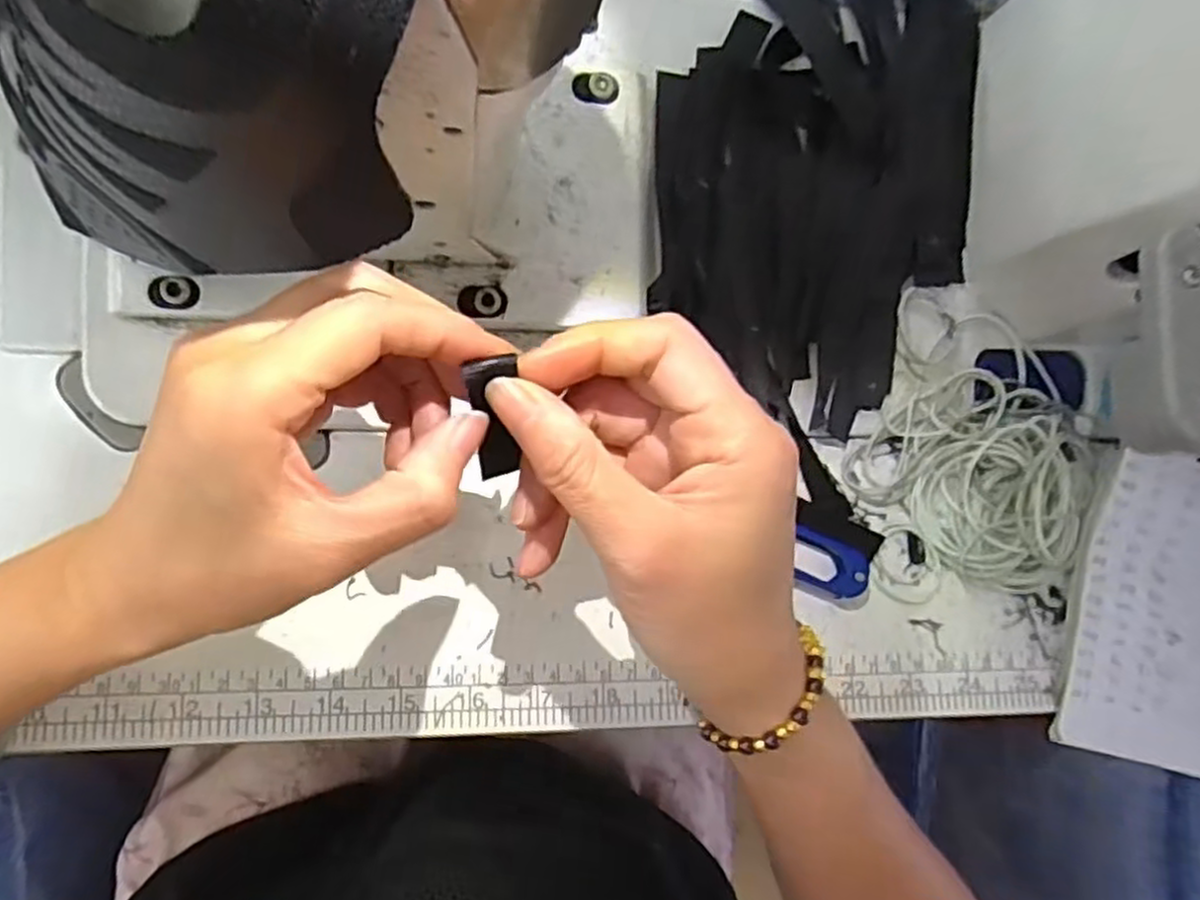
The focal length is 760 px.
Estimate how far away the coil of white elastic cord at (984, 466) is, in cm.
31.9
